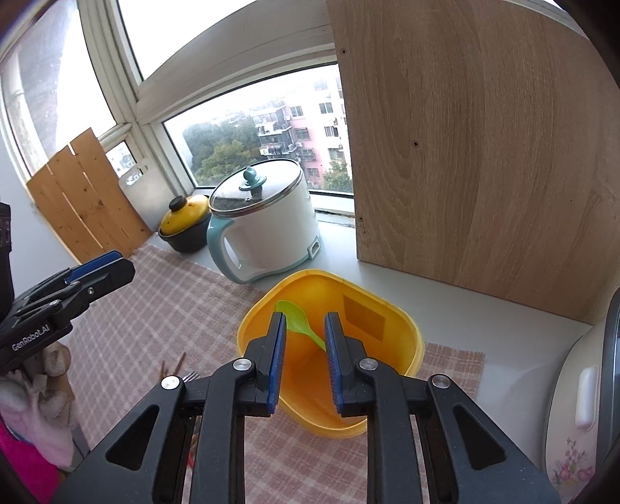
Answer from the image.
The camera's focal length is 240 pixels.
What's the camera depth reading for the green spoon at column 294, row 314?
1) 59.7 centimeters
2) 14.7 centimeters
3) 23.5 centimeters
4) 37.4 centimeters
3) 23.5 centimeters
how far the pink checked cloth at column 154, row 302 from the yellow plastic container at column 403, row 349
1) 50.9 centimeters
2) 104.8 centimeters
1) 50.9 centimeters
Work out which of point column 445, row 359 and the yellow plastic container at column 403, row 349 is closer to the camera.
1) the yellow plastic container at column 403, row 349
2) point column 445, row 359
1) the yellow plastic container at column 403, row 349
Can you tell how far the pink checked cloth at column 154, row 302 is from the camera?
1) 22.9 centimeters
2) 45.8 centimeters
2) 45.8 centimeters
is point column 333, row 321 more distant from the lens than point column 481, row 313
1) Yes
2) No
2) No
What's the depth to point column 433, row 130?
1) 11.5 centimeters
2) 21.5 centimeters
2) 21.5 centimeters
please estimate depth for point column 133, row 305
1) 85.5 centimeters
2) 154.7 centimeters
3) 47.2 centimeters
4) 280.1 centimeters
3) 47.2 centimeters
